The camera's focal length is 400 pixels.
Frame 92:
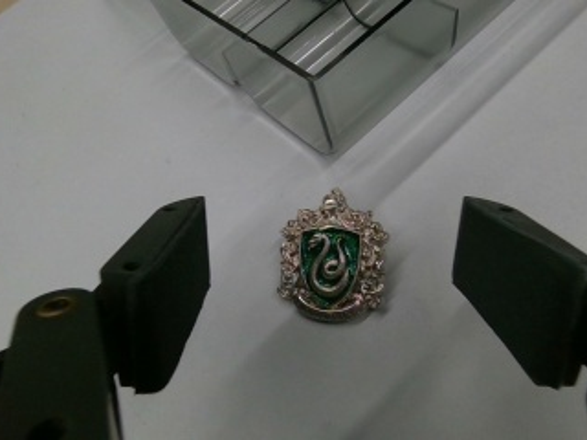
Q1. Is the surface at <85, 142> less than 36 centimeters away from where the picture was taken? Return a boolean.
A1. True

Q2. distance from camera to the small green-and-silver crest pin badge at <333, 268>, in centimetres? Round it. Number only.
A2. 12

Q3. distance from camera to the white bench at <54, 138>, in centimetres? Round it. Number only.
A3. 20

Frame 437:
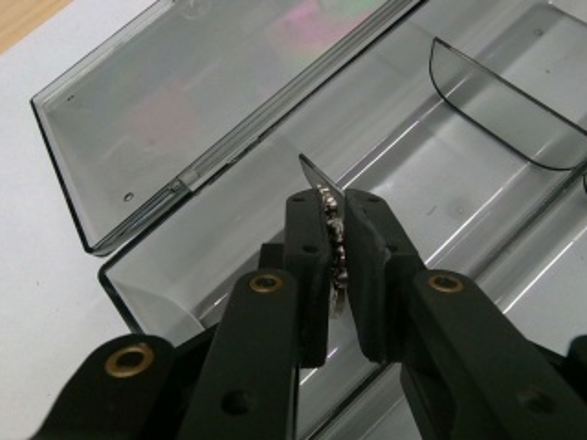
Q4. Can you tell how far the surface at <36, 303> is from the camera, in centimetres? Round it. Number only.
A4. 15

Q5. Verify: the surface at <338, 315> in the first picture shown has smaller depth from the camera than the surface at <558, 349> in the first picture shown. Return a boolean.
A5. False

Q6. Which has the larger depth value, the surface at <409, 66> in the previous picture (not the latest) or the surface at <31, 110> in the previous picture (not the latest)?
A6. surface at <31, 110> in the previous picture (not the latest)

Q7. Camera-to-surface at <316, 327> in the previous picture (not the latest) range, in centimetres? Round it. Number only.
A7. 12

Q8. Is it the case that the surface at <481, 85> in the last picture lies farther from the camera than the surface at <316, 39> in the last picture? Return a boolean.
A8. False

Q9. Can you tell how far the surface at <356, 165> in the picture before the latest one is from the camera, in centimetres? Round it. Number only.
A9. 15

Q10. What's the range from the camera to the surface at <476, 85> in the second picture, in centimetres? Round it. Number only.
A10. 13

